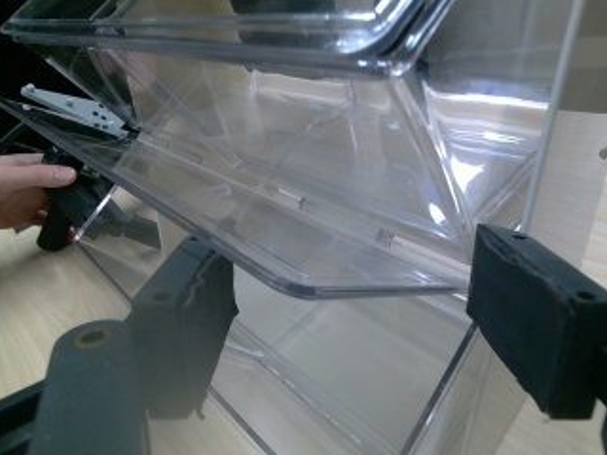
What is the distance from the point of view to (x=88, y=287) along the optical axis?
1.234ft

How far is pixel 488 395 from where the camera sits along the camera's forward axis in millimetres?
153

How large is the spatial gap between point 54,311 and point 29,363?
5.3cm

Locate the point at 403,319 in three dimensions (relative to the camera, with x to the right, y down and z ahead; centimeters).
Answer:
(6.7, 6.2, 27.6)

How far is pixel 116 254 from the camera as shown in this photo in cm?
37.2

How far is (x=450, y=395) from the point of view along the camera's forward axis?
131 mm

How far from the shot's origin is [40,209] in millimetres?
420

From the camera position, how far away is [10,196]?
0.39 metres

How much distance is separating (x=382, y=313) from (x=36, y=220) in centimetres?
36.3

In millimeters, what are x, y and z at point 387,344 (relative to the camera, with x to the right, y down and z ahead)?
(54, 75, 263)

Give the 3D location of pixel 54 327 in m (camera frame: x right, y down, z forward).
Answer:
(-0.205, 0.082, 0.345)

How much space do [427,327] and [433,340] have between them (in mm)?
11

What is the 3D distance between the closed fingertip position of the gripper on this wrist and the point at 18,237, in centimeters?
50.3

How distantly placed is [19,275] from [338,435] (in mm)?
363

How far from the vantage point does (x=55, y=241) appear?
0.43 m

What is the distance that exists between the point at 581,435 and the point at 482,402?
0.09m

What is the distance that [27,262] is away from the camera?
0.43 metres

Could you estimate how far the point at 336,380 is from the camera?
0.820 ft

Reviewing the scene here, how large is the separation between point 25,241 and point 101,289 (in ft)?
0.56
